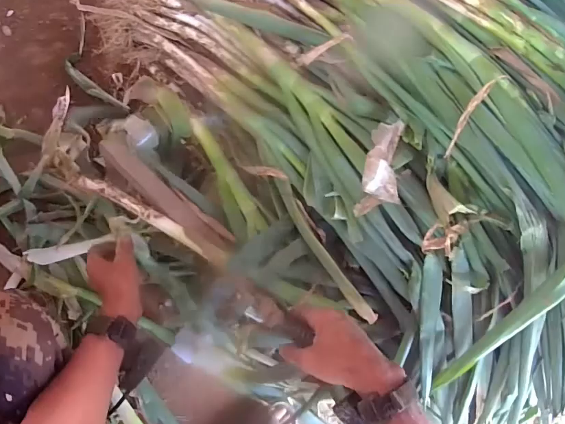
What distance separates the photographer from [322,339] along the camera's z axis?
17.49 inches

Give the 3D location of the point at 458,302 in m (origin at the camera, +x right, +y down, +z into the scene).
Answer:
(0.223, 0.109, 0.486)

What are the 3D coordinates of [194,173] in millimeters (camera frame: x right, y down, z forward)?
(-203, -91, 971)

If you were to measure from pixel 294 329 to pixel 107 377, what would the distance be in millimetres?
216

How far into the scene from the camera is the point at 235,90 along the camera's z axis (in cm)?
59.5

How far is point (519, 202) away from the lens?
40.4 centimetres

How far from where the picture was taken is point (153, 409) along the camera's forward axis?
0.77m

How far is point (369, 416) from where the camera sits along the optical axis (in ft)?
1.31

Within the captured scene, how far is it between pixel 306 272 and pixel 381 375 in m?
0.24

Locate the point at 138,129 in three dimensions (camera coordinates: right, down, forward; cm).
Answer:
(-22.2, -13.1, 62.2)

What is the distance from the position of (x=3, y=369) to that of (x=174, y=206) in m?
0.34

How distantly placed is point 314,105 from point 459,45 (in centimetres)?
20.5

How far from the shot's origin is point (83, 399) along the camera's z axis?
346 millimetres

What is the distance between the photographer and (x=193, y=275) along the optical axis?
2.843 feet

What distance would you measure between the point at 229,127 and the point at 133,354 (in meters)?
0.37

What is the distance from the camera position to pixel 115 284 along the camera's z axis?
48.9cm

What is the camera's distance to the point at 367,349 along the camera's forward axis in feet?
1.40
